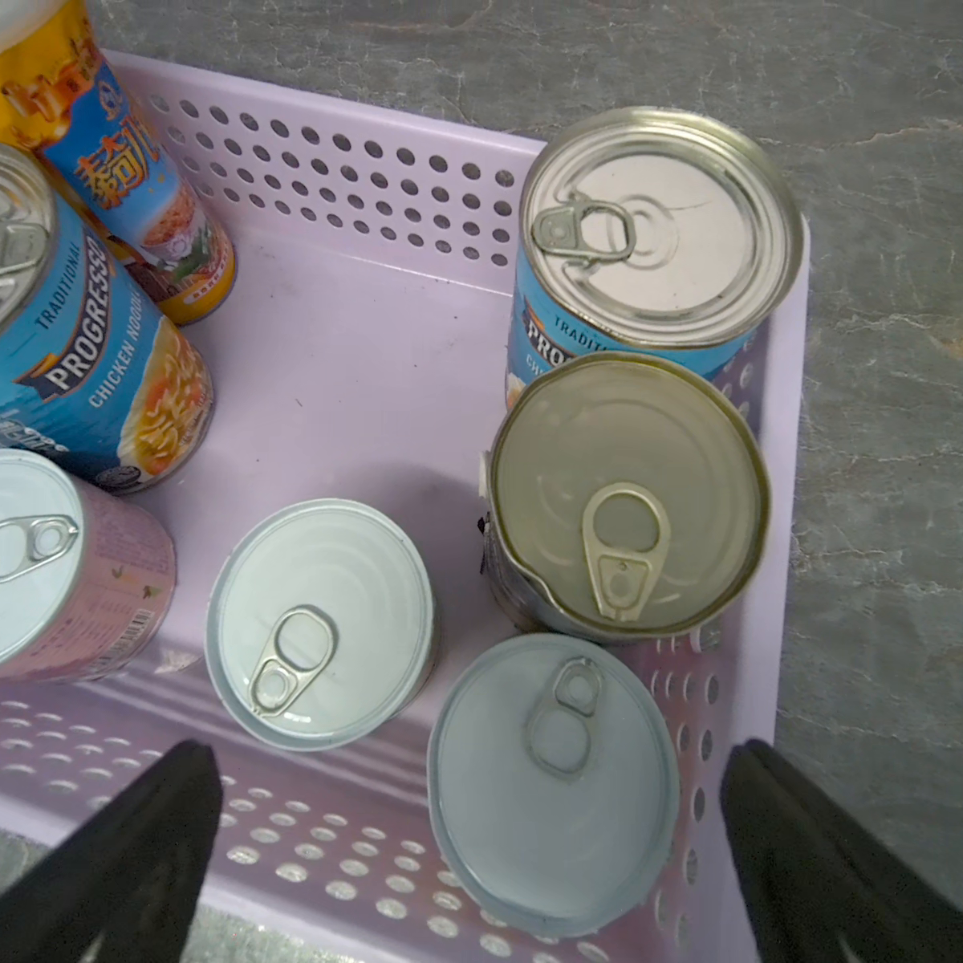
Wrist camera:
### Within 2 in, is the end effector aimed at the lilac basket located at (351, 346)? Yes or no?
no

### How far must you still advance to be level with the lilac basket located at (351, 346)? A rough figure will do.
0.21 m

